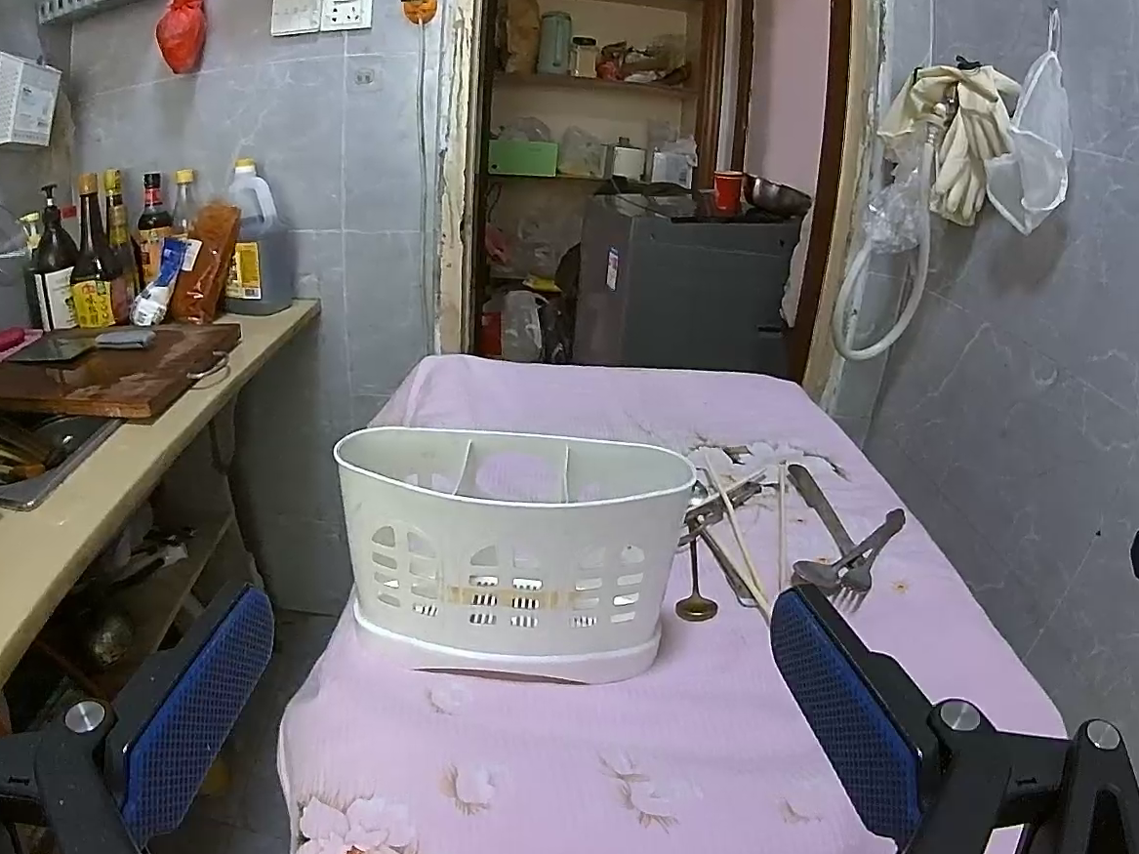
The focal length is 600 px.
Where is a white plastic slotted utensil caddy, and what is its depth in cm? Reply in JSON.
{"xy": [512, 553], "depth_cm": 29.0}
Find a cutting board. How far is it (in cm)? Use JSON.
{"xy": [105, 382], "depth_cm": 58.4}
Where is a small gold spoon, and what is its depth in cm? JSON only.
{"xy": [697, 606], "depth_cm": 38.5}
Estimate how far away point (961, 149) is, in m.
0.660
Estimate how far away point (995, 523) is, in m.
0.688
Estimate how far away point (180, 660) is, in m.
0.078
